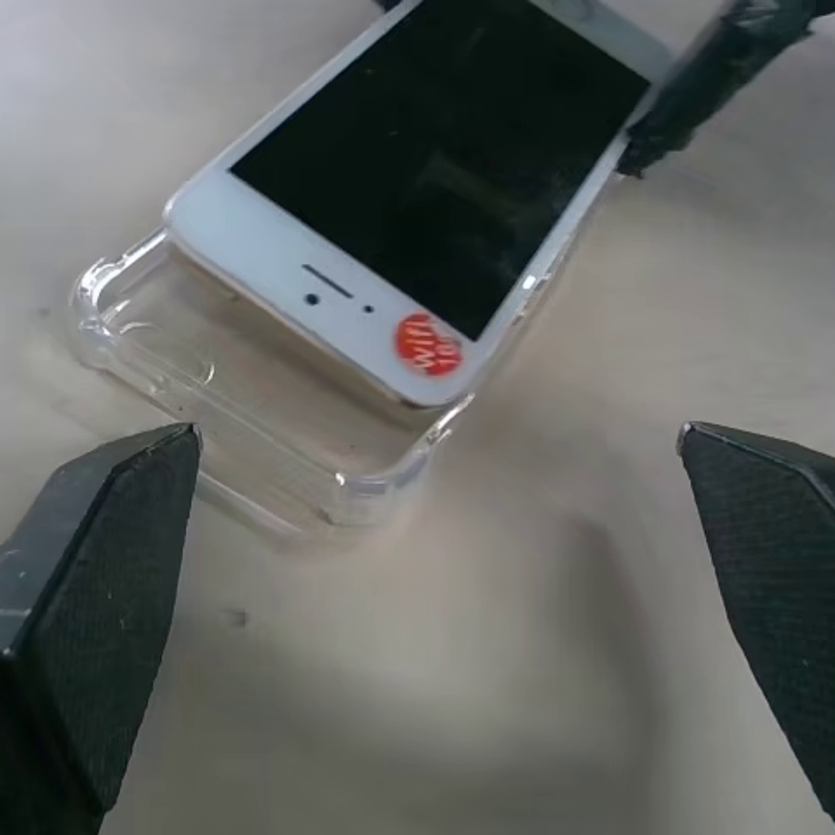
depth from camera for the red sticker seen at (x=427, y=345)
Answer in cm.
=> 11.1 centimeters.
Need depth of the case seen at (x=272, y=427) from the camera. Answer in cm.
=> 11.0 centimeters.
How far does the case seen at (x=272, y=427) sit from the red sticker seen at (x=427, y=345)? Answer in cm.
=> 2.8 centimeters.
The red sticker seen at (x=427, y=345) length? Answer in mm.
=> 12 millimeters.
